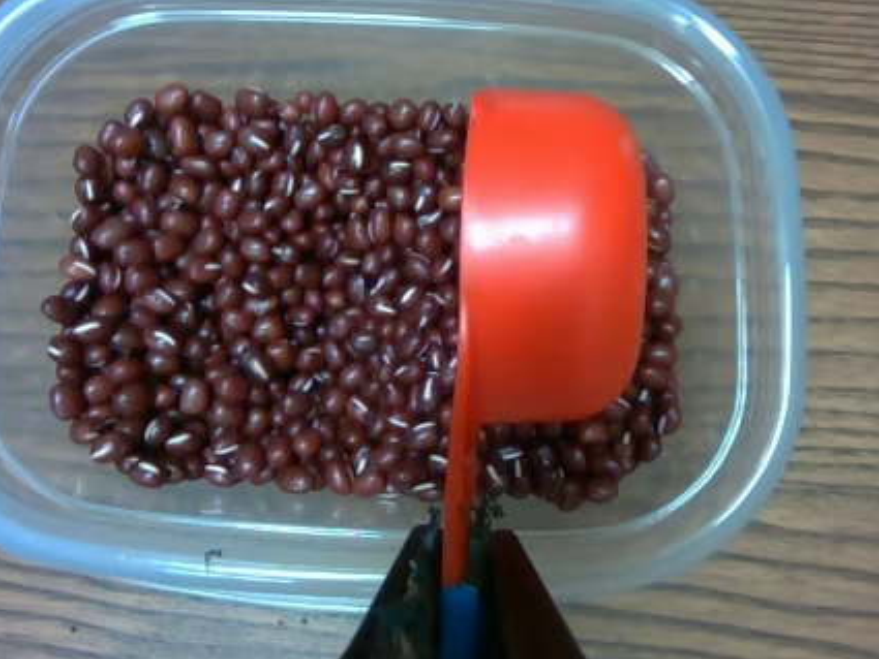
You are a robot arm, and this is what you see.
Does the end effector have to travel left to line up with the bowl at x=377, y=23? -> Yes.
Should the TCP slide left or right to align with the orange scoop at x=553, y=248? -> Right.
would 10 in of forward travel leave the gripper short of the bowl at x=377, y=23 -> No.
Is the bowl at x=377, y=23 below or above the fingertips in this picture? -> Above.
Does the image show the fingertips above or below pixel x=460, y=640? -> Above.
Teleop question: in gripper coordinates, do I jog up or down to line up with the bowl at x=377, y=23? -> Up.
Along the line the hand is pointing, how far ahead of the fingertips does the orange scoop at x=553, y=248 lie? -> About 0.019 m.
